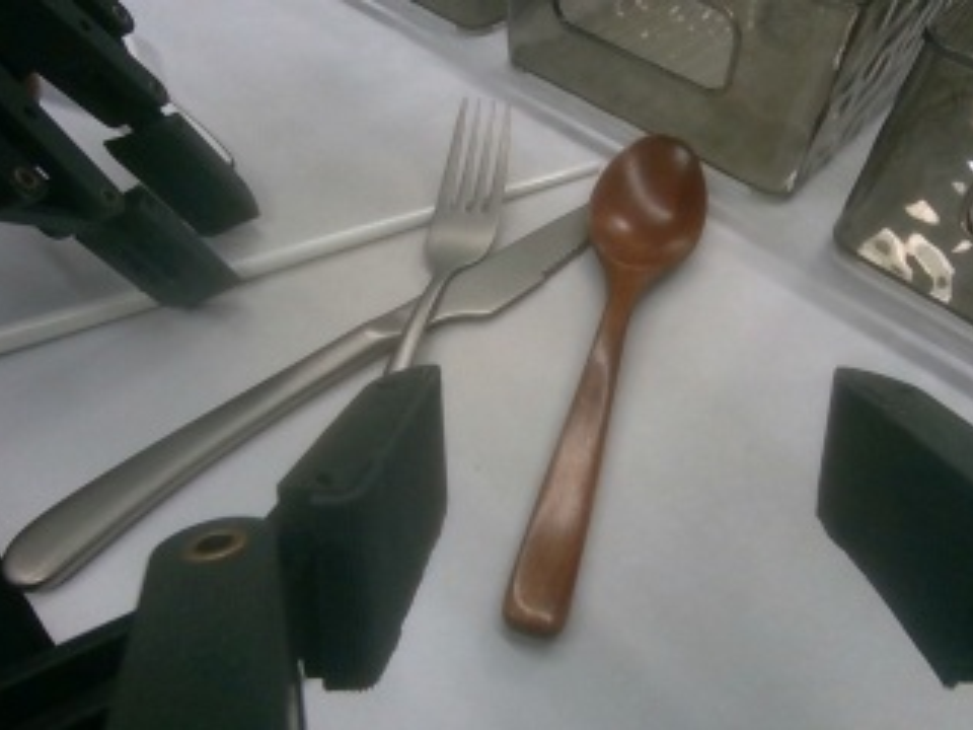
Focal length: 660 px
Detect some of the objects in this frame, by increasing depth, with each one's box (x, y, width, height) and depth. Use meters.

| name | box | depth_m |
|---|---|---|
| silver table knife | [3, 207, 584, 383] | 0.163 |
| brown wooden spoon | [505, 137, 203, 499] | 0.225 |
| transparent gray plastic basket | [508, 0, 444, 195] | 0.228 |
| silver metal fork | [386, 100, 125, 271] | 0.236 |

